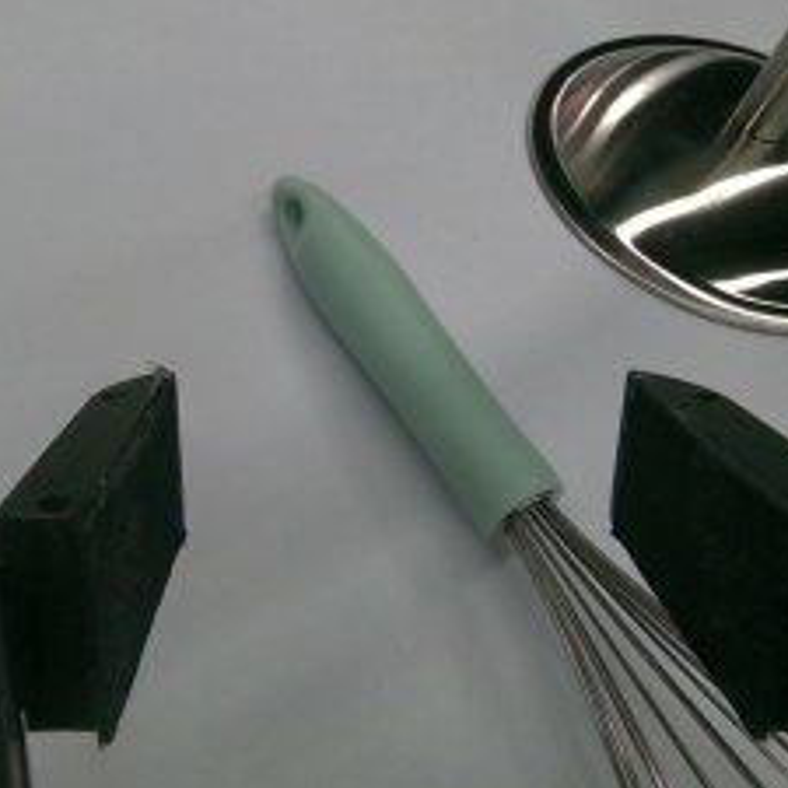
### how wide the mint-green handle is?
~2.2 centimeters

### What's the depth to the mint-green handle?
~17.6 centimeters

